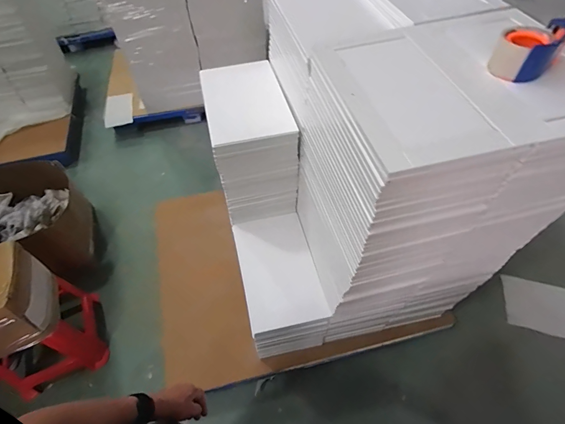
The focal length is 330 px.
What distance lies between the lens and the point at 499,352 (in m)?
1.70

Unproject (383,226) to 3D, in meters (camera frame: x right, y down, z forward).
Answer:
(0.200, 0.028, 0.684)

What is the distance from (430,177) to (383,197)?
0.277 feet

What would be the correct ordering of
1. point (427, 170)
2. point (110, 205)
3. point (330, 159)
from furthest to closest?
point (110, 205) → point (330, 159) → point (427, 170)

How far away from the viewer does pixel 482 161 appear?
0.60 meters

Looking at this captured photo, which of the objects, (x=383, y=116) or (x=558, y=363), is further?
(x=558, y=363)

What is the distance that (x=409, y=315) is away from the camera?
4.549 ft

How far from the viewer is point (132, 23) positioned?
1911 millimetres

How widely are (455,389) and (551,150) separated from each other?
1238 millimetres

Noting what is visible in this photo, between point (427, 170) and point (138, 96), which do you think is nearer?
point (427, 170)

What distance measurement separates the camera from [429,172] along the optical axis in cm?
58.3

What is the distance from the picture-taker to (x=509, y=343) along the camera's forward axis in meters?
1.70

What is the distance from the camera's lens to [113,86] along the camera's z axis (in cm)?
235.7

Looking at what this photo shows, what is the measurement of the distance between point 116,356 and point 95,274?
47.3cm

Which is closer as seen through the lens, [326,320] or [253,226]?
[326,320]

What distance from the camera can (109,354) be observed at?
155.2cm

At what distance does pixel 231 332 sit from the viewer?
135.6 cm

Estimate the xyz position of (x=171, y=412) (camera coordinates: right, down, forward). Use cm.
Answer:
(-21.2, 38.2, 62.5)

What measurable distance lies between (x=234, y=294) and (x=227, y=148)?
720 mm

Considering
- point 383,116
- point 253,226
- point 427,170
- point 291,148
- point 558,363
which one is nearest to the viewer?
point 427,170

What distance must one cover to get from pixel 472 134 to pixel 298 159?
0.58 m

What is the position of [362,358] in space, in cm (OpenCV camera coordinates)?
(36.6, 68.3, 158.2)

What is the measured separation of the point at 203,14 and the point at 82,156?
51.10 inches
